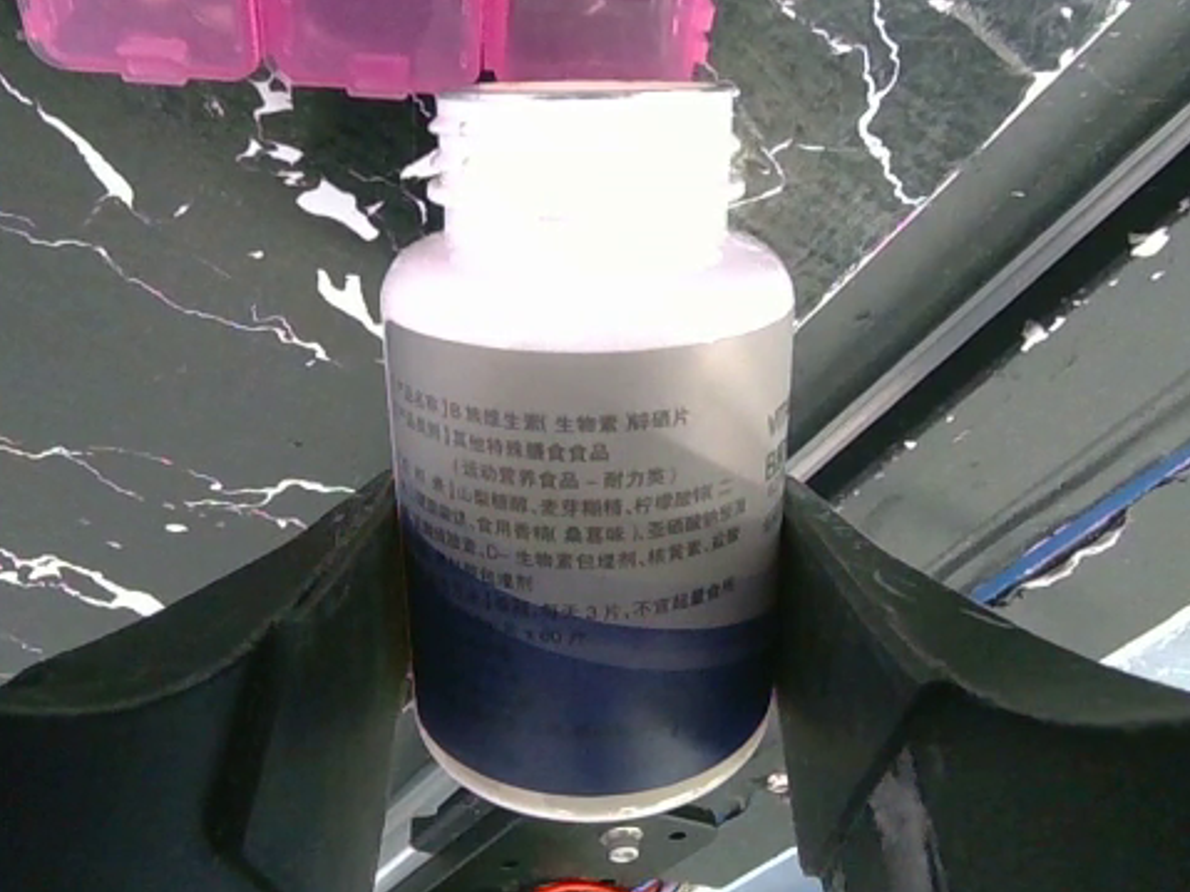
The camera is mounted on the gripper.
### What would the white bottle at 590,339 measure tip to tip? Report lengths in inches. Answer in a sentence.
Lengthwise, the white bottle at 590,339 comes in at around 3.4 inches.

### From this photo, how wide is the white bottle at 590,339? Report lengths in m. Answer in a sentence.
For the white bottle at 590,339, the width is 0.046 meters.

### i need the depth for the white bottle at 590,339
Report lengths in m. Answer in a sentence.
The white bottle at 590,339 lies at roughly 0.099 meters from the camera.

